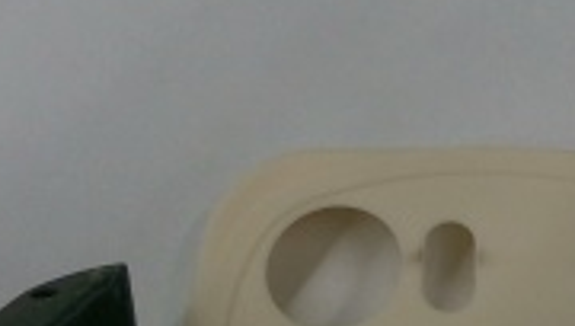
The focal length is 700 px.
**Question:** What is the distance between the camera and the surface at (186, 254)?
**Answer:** ~116 millimetres

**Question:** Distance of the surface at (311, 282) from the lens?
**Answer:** ~108 millimetres

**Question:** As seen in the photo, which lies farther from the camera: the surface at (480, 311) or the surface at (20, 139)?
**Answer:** the surface at (20, 139)

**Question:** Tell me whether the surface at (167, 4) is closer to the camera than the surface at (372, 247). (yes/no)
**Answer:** no

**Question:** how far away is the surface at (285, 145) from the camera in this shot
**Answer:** ~122 millimetres

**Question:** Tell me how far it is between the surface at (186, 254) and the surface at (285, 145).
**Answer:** ~25 millimetres

